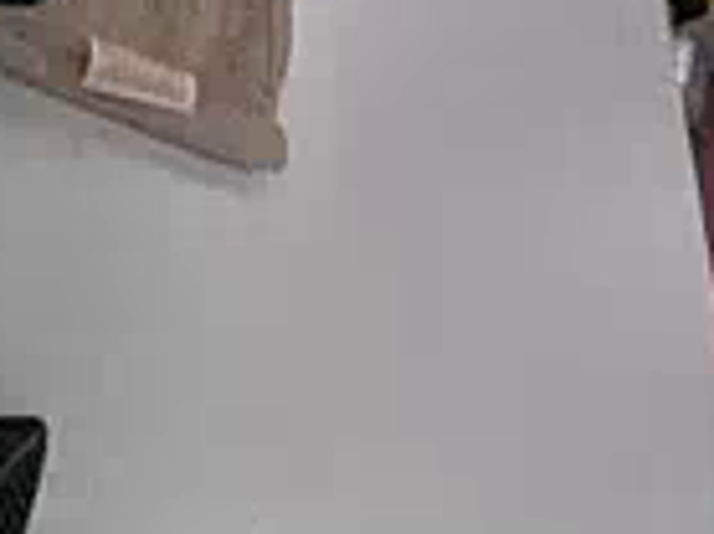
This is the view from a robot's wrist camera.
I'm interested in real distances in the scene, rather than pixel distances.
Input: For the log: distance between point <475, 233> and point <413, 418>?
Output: 3.0 inches
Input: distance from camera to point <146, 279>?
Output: 10.9 inches
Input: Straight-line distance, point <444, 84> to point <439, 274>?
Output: 2.8 inches
